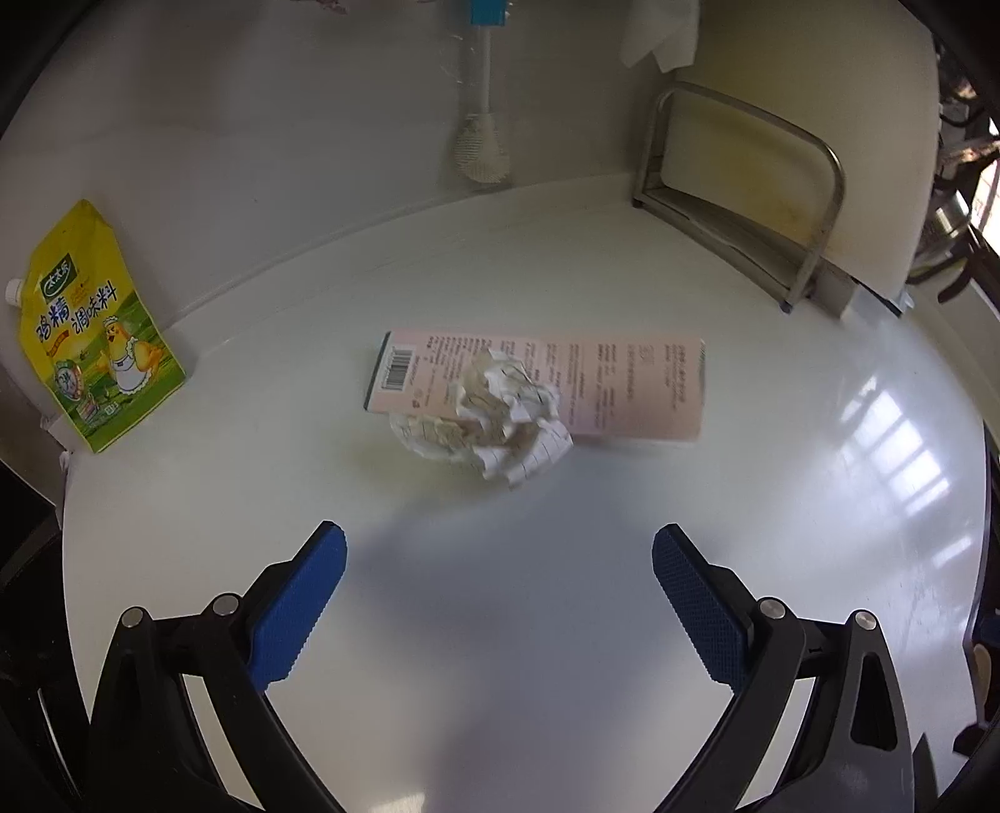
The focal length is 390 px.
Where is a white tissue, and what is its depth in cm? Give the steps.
Position in the image: (508, 430)
Edges: (443, 460), (547, 386)
Apparent size = √((547 - 443)² + (460 - 386)²) = 128 px
True size ≈ 5.4 cm
Distance = focal length · true size / apparent size = 390 · 5.4 / 128 = 16.5 cm
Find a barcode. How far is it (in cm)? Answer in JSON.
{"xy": [400, 357], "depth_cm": 22.0}
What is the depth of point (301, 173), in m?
0.205
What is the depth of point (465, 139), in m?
0.248
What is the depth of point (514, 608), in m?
0.152
